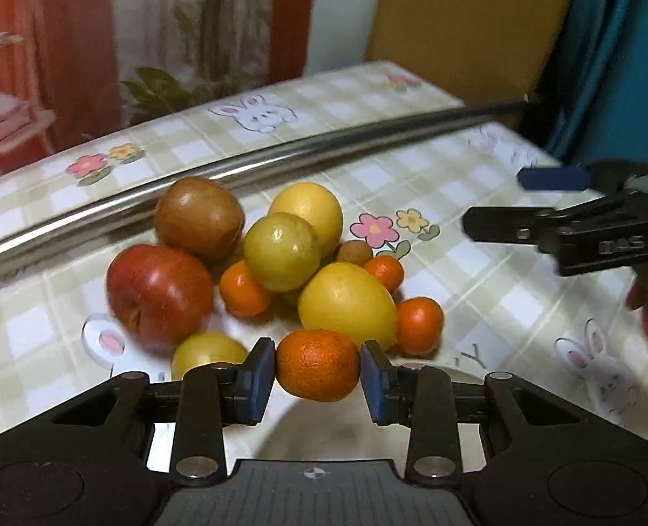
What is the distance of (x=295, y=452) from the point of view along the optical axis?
0.661 feet

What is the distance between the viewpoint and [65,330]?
0.744ft

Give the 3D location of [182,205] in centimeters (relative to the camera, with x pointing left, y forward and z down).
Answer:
(8.8, 24.0, -3.6)

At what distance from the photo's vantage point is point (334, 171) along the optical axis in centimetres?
38.4

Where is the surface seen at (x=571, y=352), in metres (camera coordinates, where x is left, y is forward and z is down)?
(-0.203, 0.282, 0.075)

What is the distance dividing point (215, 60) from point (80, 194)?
410 millimetres

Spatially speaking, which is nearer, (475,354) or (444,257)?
(475,354)

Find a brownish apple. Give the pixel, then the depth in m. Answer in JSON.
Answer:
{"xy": [199, 217], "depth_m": 0.244}

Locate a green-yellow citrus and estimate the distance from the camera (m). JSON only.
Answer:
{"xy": [282, 251], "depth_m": 0.225}

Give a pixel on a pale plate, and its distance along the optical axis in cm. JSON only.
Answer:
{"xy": [323, 433], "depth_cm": 21.2}

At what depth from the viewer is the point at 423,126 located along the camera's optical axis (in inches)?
17.51

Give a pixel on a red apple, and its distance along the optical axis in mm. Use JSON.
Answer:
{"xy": [161, 296], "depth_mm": 203}

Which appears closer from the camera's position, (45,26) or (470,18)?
(45,26)

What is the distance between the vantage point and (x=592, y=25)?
48.5 centimetres

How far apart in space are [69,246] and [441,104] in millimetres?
507

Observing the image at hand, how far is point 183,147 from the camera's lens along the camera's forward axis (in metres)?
0.380

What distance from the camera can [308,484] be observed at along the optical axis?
0.190 ft

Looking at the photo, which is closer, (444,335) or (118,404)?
(118,404)

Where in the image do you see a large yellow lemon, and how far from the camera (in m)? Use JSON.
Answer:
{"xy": [347, 304], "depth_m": 0.224}

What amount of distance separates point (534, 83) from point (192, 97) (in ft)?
1.993

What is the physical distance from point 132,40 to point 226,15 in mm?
163

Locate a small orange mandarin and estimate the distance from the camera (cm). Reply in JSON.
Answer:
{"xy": [318, 365], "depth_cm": 14.4}

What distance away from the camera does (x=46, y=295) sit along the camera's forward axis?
0.787 ft
